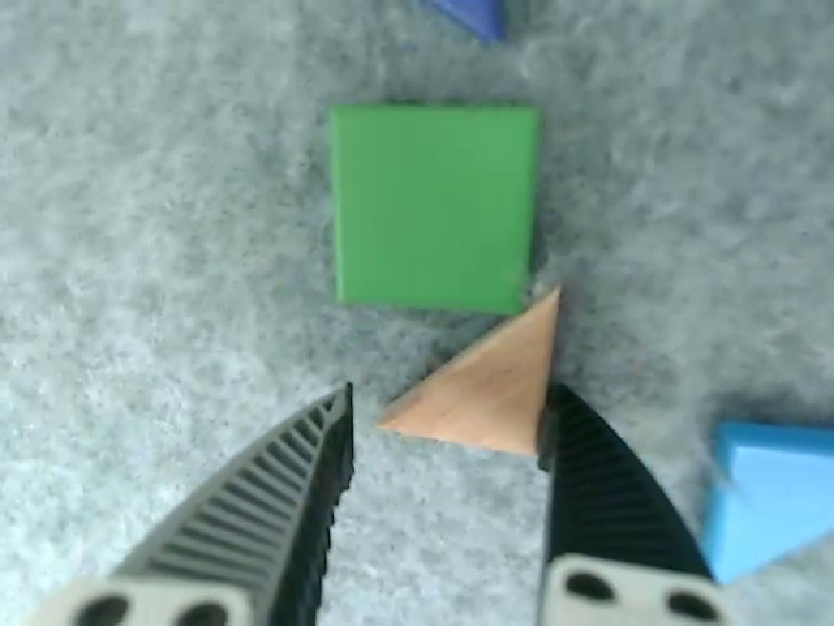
* **the green square real width:** 34 millimeters
